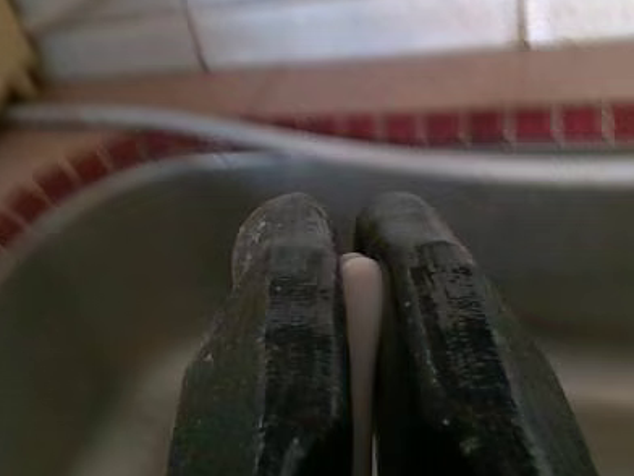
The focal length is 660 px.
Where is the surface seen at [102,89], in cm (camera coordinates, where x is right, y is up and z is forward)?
(-13.7, 9.5, 40.6)

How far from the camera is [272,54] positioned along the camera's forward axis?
37.9 cm

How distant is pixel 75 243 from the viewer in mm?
329

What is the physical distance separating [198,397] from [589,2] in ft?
1.04

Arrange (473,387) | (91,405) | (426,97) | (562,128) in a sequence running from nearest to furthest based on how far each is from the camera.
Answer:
(473,387) < (562,128) < (426,97) < (91,405)

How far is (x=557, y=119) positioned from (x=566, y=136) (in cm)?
1.3

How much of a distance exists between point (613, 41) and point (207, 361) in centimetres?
31.8

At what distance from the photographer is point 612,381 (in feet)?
1.07

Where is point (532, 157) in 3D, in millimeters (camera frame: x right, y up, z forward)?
(90, 34, 272)

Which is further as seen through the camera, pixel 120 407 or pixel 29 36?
pixel 29 36

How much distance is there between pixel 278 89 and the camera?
35.7 cm

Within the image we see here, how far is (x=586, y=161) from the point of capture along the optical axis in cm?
25.9

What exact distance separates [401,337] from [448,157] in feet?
0.73

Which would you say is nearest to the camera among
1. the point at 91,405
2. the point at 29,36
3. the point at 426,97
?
the point at 426,97

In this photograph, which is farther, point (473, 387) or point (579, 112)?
point (579, 112)

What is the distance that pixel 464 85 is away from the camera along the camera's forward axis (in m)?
0.32

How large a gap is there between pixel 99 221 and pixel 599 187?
0.24m

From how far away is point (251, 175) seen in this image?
318 millimetres

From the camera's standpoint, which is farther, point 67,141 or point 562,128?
point 67,141

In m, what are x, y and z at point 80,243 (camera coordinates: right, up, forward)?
(-0.122, -0.003, 0.331)

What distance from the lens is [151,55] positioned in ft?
1.33

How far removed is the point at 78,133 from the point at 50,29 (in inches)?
3.85

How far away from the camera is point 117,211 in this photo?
0.34m
